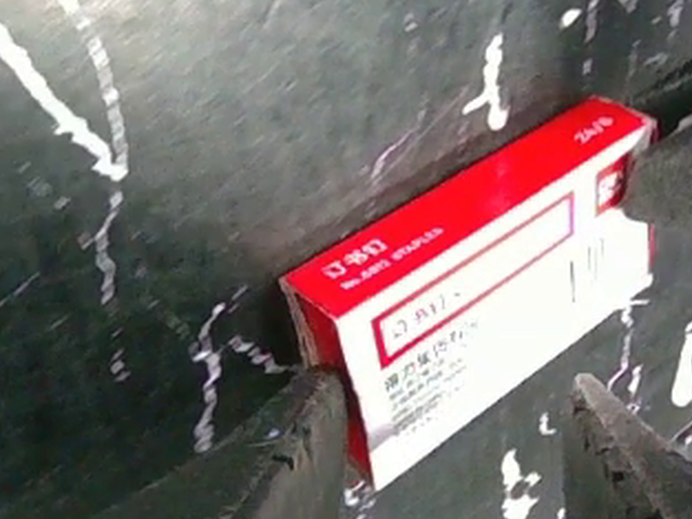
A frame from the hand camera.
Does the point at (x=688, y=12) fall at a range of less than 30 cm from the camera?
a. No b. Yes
b
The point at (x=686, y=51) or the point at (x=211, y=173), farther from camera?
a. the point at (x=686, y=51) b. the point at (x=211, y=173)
a
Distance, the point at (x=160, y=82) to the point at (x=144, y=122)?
0.5 cm
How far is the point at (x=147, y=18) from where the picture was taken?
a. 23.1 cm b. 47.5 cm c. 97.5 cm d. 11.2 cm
d
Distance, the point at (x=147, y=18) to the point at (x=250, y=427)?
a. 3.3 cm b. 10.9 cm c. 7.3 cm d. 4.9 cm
d
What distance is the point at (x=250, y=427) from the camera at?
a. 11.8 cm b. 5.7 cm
a
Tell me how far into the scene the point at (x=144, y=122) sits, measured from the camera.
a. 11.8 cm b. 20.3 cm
a
